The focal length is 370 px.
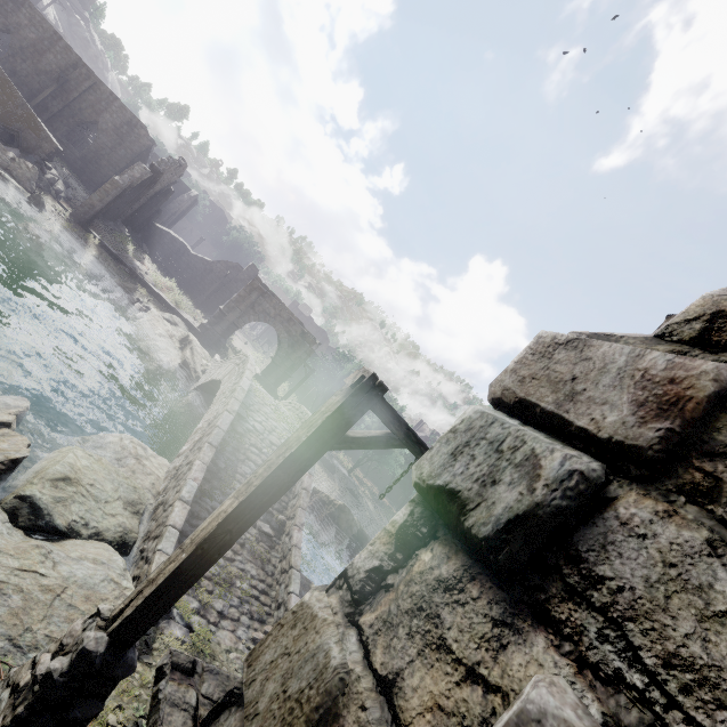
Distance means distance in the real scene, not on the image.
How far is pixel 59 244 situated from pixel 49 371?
12579 millimetres

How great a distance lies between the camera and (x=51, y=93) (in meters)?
29.2

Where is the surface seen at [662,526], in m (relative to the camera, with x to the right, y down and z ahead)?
(0.95, 0.52, 1.17)

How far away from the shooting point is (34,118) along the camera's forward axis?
894 inches

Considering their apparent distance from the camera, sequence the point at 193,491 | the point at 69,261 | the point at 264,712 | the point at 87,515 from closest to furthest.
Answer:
the point at 264,712
the point at 87,515
the point at 193,491
the point at 69,261

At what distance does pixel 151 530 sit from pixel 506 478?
9.34 m

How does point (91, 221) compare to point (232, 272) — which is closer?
point (91, 221)

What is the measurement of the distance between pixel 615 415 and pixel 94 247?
97.5 ft

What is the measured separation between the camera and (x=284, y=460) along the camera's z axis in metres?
3.63

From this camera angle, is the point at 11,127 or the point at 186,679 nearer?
the point at 186,679

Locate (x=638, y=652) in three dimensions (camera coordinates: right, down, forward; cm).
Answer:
(76, 80, 101)

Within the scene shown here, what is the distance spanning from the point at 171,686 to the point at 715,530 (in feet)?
7.83

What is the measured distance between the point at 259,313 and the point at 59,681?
27258 millimetres

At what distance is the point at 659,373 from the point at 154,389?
2023cm

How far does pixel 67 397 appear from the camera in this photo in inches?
486

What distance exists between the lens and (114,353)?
18.1 meters

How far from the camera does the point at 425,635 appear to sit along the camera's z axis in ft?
4.58

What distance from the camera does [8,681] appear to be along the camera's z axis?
11.5ft

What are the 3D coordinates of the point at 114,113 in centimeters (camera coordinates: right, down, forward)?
(-2154, -2161, 3159)

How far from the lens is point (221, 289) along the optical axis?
1482 inches

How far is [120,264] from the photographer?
2471 centimetres

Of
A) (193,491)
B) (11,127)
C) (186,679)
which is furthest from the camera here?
(11,127)

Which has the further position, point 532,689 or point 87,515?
point 87,515
